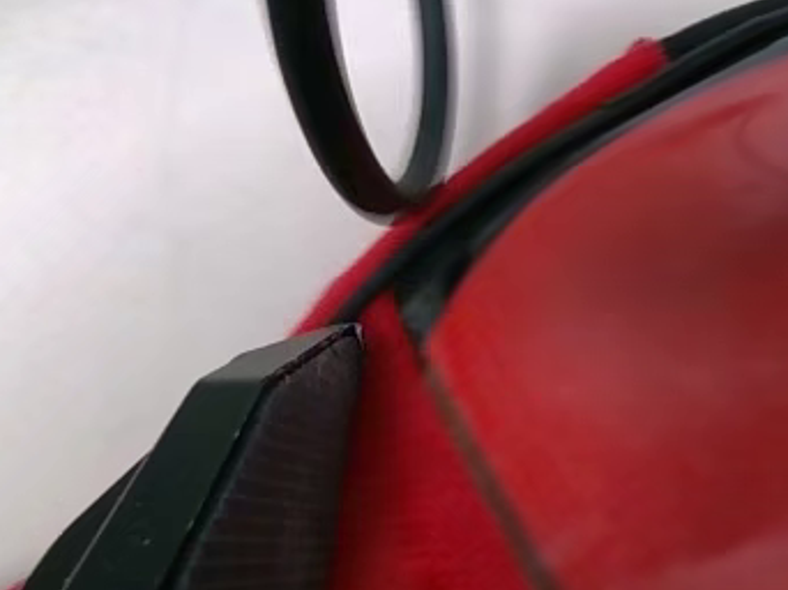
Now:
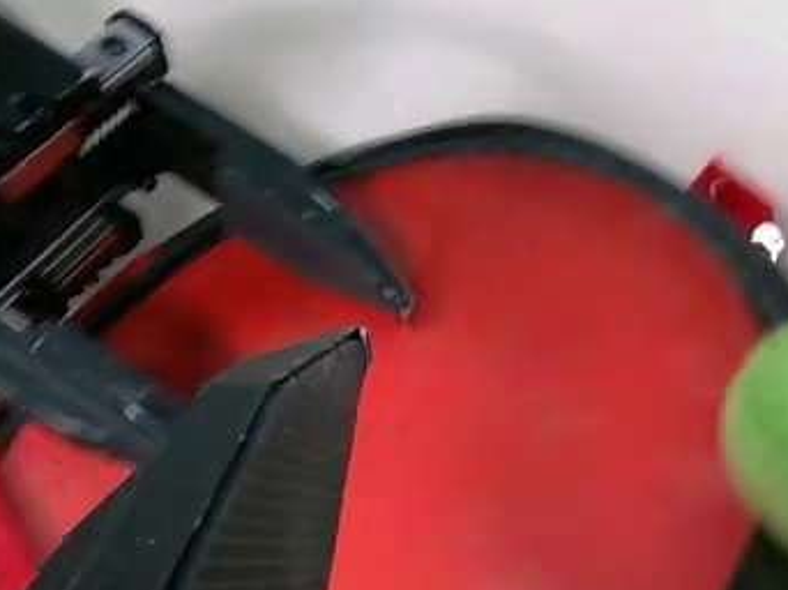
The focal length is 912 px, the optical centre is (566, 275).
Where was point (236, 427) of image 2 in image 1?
on the gripper
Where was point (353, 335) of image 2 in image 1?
on the gripper
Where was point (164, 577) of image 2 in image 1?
on the gripper
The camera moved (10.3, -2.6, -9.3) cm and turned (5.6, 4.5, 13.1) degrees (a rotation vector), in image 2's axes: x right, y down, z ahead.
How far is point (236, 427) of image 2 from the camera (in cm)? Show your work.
In image 1: it moves with the camera, so can't triangulate
Depth by eye ≈ 7.4 cm
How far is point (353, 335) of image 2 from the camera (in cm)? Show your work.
In image 1: it moves with the camera, so can't triangulate
Depth by eye ≈ 10.2 cm
